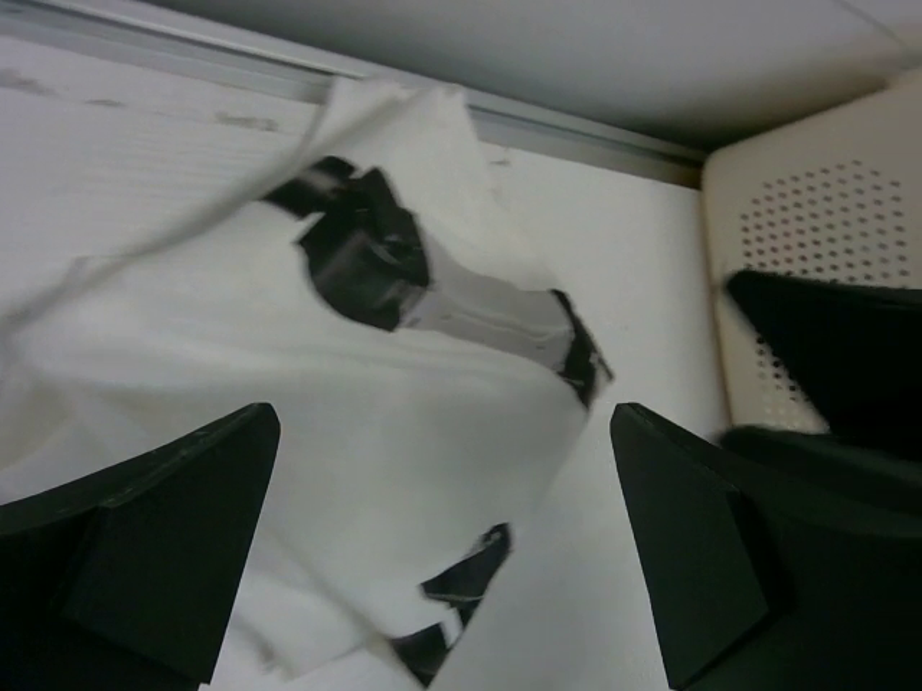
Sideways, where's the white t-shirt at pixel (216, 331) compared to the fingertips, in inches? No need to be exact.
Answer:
3 to the left
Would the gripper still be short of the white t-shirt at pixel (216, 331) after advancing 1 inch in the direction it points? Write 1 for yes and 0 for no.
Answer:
1
